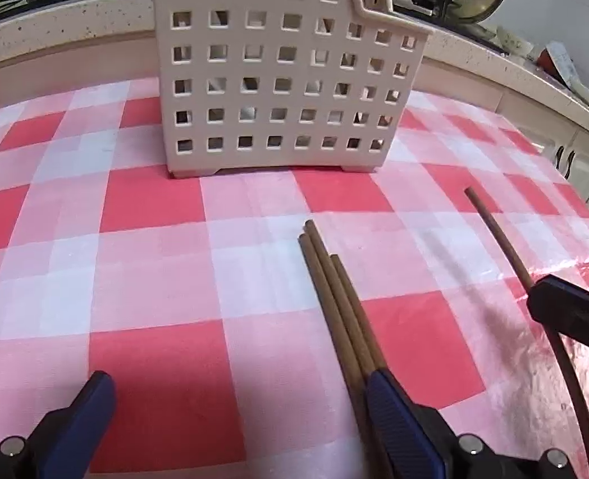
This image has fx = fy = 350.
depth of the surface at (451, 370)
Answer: About 13.8 centimetres
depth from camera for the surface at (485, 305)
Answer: About 17.0 centimetres
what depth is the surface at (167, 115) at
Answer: About 16.2 centimetres
